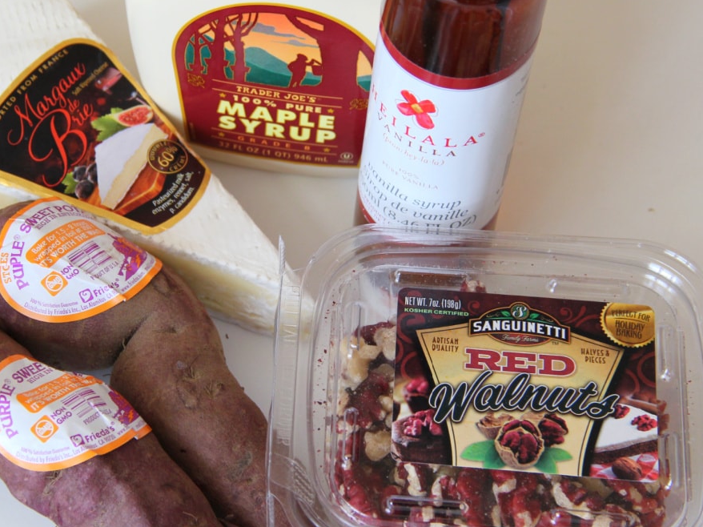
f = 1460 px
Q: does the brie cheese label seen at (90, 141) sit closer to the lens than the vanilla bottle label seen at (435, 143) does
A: no
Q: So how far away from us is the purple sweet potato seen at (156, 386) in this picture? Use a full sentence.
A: Measured from the camera, the purple sweet potato seen at (156, 386) is 46.6 cm away.
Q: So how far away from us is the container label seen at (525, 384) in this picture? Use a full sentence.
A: In camera coordinates, the container label seen at (525, 384) has a depth of 44.4 cm.
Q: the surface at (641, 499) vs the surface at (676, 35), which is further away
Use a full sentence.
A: Of the pair the surface at (641, 499) and the surface at (676, 35), the one farther out is the surface at (676, 35).
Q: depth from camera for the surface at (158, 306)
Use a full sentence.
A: From where the picture was taken, the surface at (158, 306) is about 47.4 cm away.
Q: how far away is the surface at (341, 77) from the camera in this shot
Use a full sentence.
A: The camera is separated from the surface at (341, 77) by 49.5 cm.
